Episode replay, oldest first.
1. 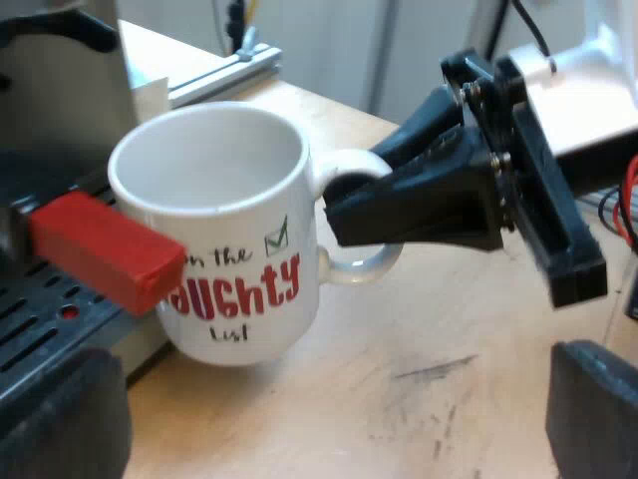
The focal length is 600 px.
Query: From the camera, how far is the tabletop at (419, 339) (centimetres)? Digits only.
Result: 43.6
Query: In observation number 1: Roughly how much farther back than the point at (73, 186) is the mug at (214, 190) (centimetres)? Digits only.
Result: 9.6
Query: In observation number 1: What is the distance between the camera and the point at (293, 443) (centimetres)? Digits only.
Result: 35.9
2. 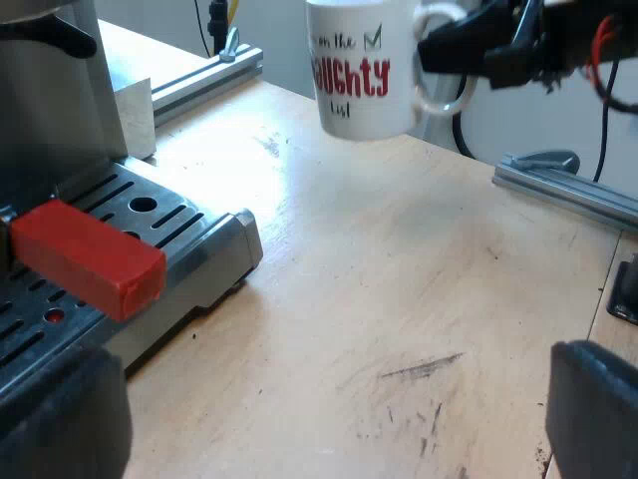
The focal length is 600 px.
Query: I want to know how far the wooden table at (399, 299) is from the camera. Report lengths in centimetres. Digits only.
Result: 47.2
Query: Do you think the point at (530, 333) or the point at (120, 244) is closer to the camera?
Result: point at (120, 244)
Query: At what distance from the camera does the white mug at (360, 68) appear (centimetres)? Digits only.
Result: 40.9
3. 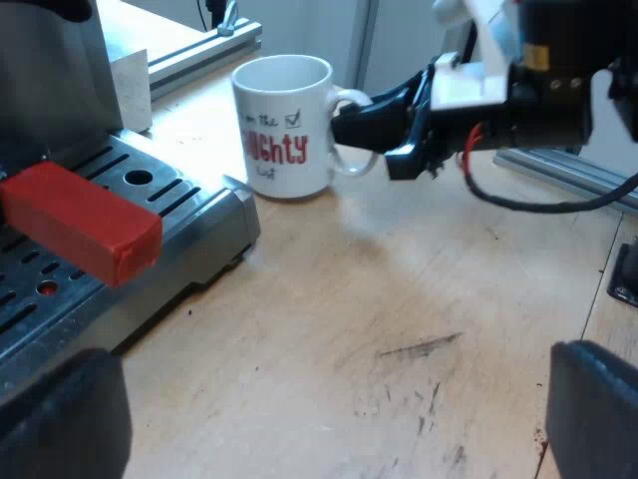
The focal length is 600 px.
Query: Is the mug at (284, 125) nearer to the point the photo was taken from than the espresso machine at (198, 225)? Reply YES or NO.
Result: NO
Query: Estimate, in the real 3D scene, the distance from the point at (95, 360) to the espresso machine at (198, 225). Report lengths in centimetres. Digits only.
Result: 29.5
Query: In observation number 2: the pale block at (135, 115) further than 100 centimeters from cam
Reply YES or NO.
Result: NO
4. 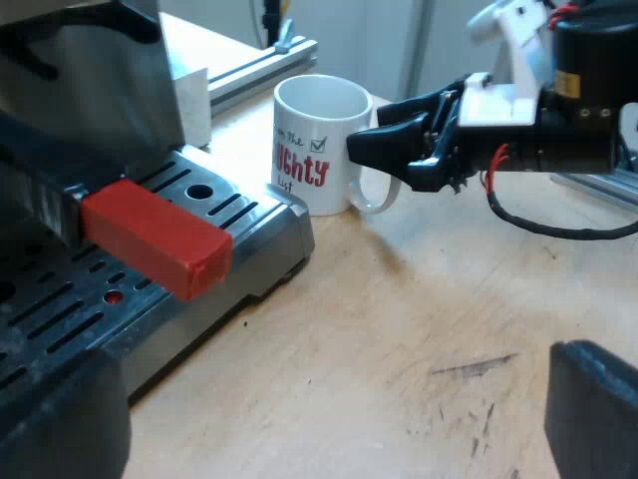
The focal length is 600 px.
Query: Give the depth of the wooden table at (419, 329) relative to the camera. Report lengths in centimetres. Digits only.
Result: 43.6
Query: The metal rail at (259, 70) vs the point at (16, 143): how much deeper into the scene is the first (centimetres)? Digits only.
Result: 47.1
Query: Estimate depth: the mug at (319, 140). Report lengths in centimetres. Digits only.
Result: 47.6
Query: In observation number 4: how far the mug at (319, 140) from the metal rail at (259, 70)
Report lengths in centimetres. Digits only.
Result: 24.4
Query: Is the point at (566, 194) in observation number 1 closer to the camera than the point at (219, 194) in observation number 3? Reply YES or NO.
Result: YES
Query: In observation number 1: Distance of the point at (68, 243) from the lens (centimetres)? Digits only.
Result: 18.3
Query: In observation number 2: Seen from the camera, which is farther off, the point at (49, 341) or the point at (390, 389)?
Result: point at (390, 389)
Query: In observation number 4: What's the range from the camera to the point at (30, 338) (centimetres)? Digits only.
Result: 32.8
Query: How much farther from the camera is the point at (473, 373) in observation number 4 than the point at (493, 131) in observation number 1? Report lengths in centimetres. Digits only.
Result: 16.2
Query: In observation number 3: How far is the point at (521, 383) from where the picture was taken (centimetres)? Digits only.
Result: 40.4
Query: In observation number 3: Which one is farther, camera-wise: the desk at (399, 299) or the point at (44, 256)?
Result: desk at (399, 299)
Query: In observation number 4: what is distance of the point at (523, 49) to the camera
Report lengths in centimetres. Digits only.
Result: 38.4
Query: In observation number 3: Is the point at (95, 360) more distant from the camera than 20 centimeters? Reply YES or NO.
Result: NO
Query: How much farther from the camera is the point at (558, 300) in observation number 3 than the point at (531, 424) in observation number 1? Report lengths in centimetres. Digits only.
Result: 8.3
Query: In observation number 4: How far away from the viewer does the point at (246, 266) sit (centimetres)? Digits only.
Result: 40.1
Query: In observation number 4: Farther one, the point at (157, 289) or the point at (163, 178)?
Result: point at (163, 178)
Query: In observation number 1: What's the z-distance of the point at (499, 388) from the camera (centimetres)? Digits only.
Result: 40.9
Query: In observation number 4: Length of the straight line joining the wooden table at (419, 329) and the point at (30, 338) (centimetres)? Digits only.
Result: 25.0
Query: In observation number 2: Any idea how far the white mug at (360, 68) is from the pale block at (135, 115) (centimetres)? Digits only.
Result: 23.6
